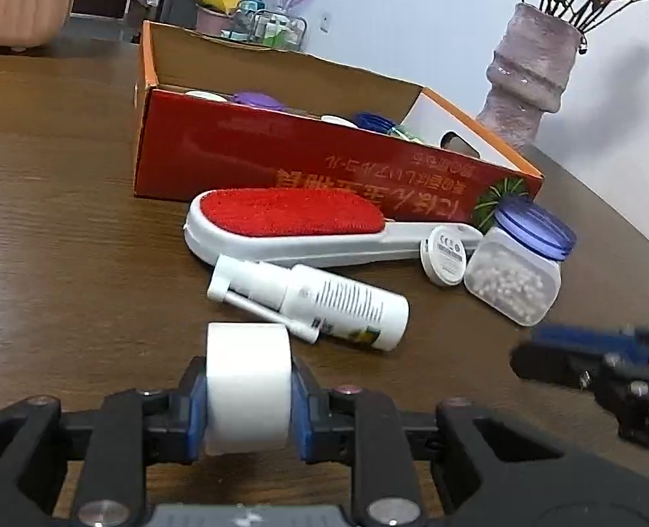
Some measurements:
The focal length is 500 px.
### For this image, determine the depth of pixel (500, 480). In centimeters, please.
Approximately 6.9 centimeters.

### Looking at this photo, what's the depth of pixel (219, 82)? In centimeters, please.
Maybe 47.7 centimeters.

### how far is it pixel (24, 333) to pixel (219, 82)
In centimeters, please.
Roughly 37.0 centimeters in a straight line.

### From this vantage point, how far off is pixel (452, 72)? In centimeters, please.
It's 122.8 centimeters away.

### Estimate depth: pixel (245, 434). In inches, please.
The camera is 5.0 inches from pixel (245, 434).

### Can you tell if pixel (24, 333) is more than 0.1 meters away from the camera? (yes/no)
Yes.

